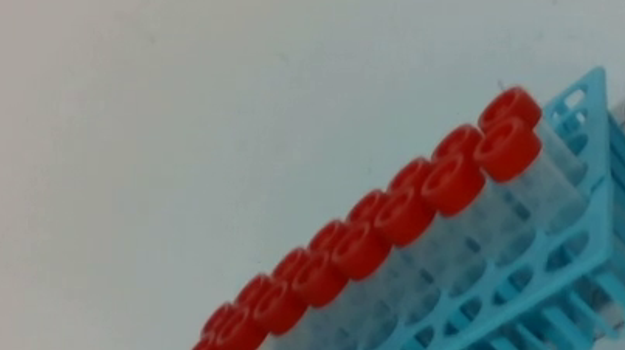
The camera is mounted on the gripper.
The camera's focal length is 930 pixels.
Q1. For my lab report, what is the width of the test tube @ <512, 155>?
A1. 2.5 centimeters

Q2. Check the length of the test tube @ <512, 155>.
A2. 5.7 centimeters

